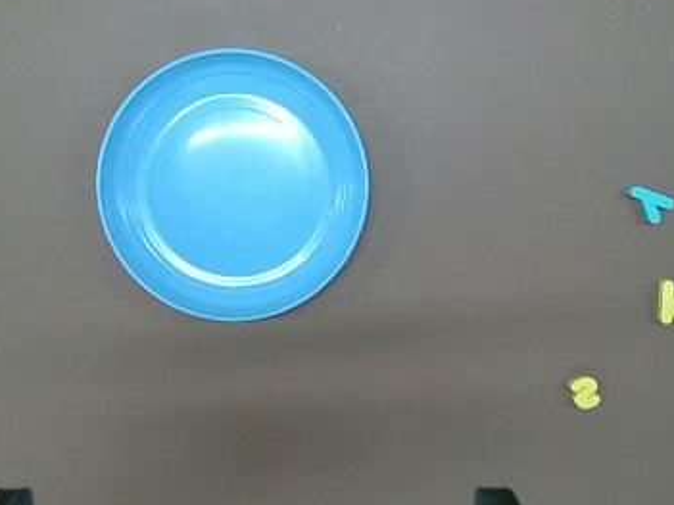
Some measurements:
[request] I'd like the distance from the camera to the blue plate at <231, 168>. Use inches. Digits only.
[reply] 22.0
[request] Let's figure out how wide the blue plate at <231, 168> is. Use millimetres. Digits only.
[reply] 199
